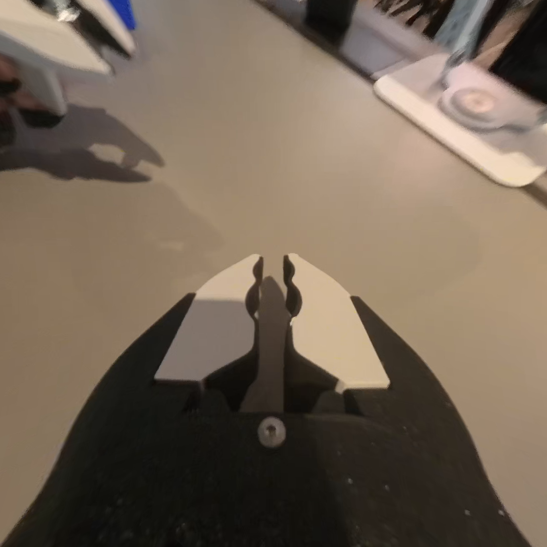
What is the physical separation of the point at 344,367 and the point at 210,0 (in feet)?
1.95

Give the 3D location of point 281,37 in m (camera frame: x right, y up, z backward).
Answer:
(0.012, 0.363, -0.352)

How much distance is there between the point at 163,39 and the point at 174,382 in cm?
47.2

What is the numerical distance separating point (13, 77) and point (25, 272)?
0.13 meters

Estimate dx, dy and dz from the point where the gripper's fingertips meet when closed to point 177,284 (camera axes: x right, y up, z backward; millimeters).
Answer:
(-79, -18, -45)

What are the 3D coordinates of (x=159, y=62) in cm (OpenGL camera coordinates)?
(-15.3, 28.4, -30.9)

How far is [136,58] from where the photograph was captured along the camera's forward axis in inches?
12.17

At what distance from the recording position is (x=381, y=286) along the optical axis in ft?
0.65

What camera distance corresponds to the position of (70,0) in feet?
0.41

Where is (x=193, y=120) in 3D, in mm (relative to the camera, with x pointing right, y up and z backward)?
(-93, 178, -268)

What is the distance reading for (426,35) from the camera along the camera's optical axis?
1395 millimetres

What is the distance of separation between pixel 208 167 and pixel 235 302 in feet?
0.66

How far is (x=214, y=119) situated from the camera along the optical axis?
10.65 inches

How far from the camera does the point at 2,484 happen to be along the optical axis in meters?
0.13

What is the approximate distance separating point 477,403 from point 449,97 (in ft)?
1.19

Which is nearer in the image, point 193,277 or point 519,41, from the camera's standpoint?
point 193,277

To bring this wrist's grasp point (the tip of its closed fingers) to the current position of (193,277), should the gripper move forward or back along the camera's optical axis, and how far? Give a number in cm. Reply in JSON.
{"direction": "forward", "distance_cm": 4.8}

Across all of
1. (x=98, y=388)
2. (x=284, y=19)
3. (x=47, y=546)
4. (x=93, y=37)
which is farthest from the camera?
(x=284, y=19)

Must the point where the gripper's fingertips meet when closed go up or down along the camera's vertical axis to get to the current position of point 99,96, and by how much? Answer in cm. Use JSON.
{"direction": "up", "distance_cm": 20.2}

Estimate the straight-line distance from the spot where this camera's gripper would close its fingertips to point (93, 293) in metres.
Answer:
0.15

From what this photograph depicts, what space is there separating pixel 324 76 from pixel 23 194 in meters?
0.38

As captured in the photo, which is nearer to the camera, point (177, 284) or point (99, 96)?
point (177, 284)

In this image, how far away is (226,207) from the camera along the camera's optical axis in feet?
0.73

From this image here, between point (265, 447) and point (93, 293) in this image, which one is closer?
point (265, 447)

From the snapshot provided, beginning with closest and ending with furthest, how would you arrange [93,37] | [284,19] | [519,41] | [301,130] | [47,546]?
[47,546], [93,37], [301,130], [284,19], [519,41]

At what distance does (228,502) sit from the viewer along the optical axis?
1.57 inches

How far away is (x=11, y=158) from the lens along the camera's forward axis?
229 mm
